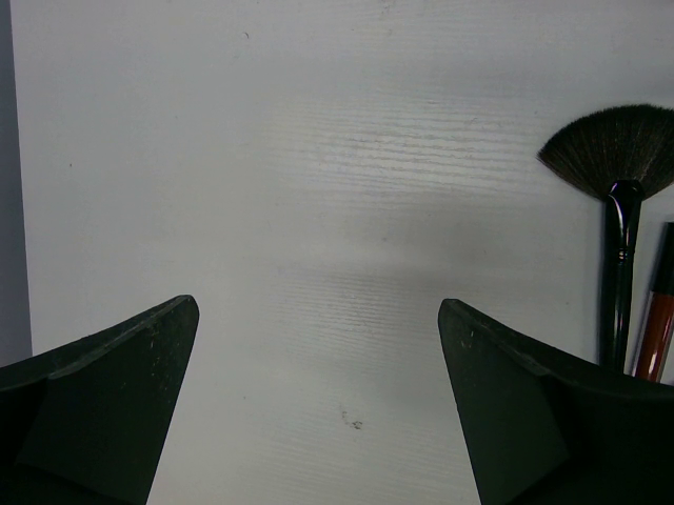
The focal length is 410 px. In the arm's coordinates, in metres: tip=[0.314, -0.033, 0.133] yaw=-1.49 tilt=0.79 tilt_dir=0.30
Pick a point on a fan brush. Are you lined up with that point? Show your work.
Fan brush: at (616, 147)
Going straight down, the gripper lands at: (364, 265)
Error right in the image: about 0.135 m
Error up in the image: about 0.067 m
Image right, in the arm's axes = (cos(yaw), sin(yaw)) = (cos(-1.49), sin(-1.49)) = (0.081, -0.997)
Image up, in the arm's axes = (-sin(yaw), cos(yaw)) = (0.997, 0.081)
Move = error right * image right + error up * image up = 0.135 * (0.081, -0.997) + 0.067 * (0.997, 0.081) = (0.078, -0.129) m
New position = tip + move = (0.314, -0.033) + (0.078, -0.129) = (0.392, -0.162) m
Length of the move = sqrt(0.078^2 + (-0.129)^2) = 0.151 m
Lined up (within 0.02 m)? 0.151 >= 0.02, so no
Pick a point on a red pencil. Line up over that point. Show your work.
Red pencil: at (655, 316)
Going straight down, the gripper lands at: (364, 265)
Error right in the image: about 0.162 m
Error up in the image: about -0.022 m
Image right, in the arm's axes = (cos(yaw), sin(yaw)) = (cos(-1.49), sin(-1.49)) = (0.081, -0.997)
Image up, in the arm's axes = (-sin(yaw), cos(yaw)) = (0.997, 0.081)
Move = error right * image right + error up * image up = 0.162 * (0.081, -0.997) + (-0.022) * (0.997, 0.081) = (-0.009, -0.163) m
New position = tip + move = (0.314, -0.033) + (-0.009, -0.163) = (0.305, -0.196) m
Length of the move = sqrt((-0.009)^2 + (-0.163)^2) = 0.163 m
Lined up to begin with (within 0.02 m)? 0.163 >= 0.02, so no
